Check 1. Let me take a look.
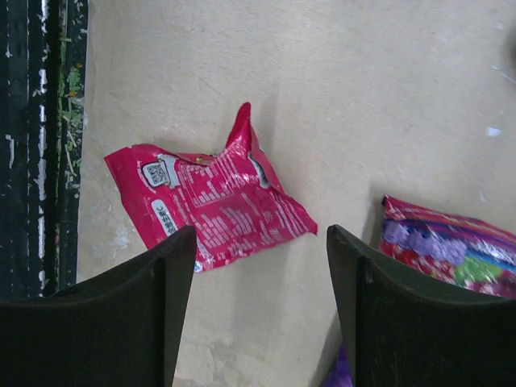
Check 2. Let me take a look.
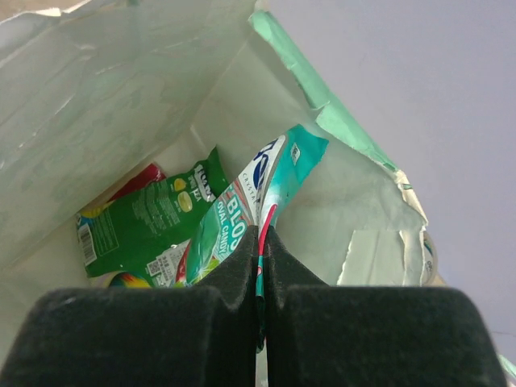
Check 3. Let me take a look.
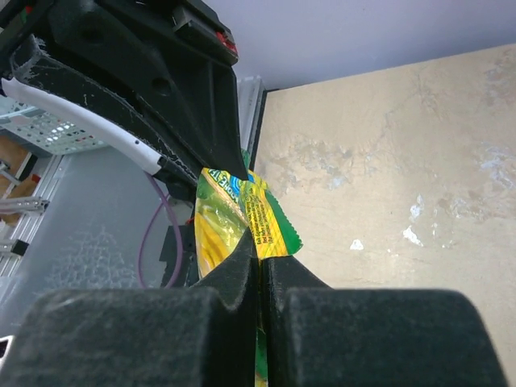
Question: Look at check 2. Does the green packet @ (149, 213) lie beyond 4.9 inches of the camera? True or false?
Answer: True

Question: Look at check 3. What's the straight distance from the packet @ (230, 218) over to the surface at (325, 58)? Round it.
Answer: 22 inches

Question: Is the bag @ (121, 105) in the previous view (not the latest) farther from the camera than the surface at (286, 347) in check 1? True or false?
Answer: False

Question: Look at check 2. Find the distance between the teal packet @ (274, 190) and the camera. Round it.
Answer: 6 inches

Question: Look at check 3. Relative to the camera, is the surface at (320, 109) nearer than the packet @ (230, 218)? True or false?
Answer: False

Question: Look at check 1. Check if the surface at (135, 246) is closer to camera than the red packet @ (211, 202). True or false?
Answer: False

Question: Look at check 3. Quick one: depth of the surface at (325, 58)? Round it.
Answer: 24 inches

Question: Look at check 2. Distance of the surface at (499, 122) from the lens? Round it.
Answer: 13 inches

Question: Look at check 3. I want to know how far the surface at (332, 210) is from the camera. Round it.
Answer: 19 inches

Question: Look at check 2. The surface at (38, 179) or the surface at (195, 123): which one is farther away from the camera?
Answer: The surface at (195, 123)

